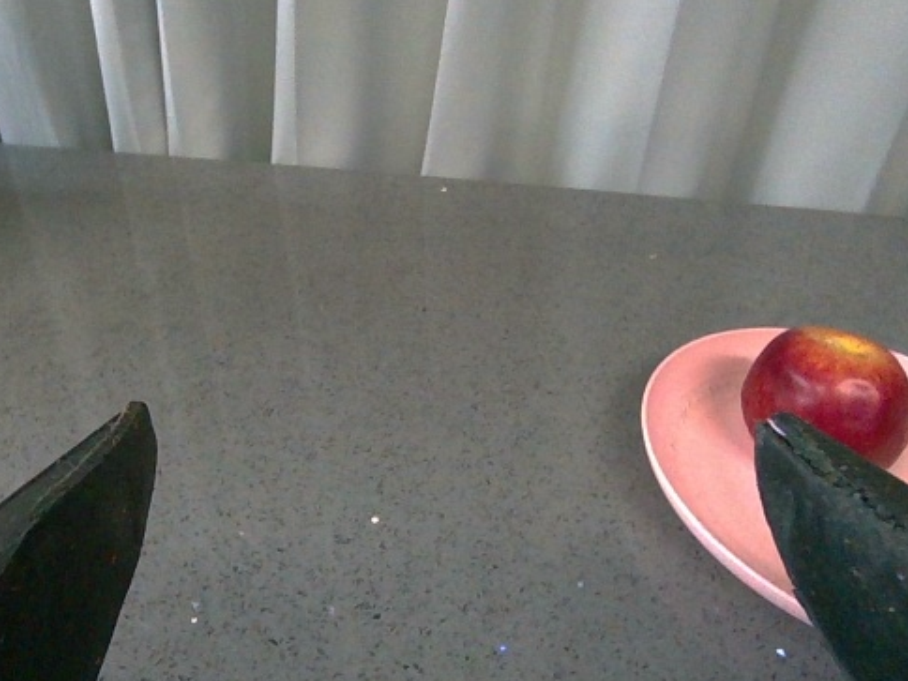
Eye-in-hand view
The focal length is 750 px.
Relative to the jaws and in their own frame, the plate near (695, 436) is 17.5 cm right, 22.7 cm down and 25.1 cm forward.
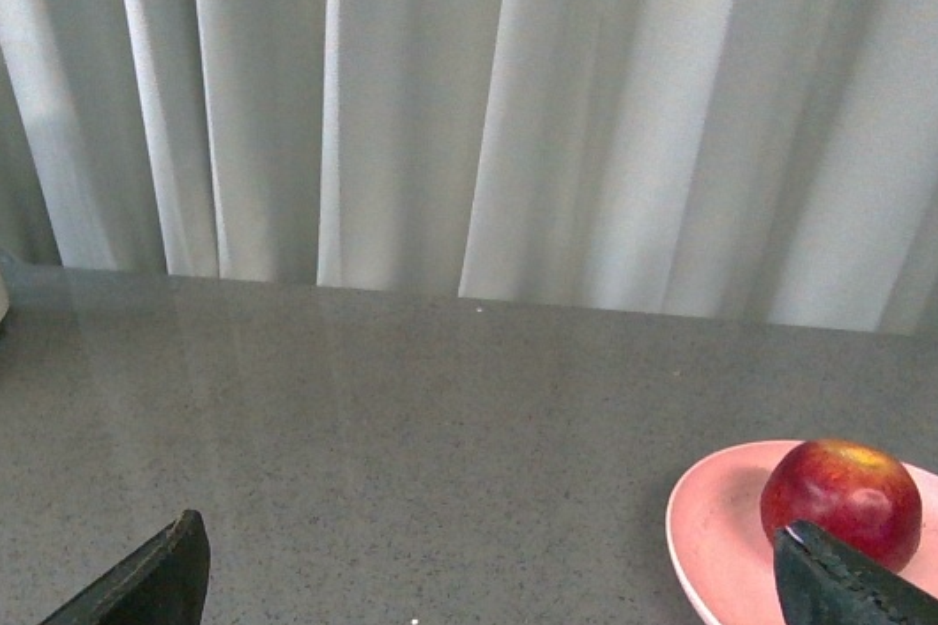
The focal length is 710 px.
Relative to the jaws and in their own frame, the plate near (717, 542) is 17.5 cm right, 22.6 cm down and 25.1 cm forward.
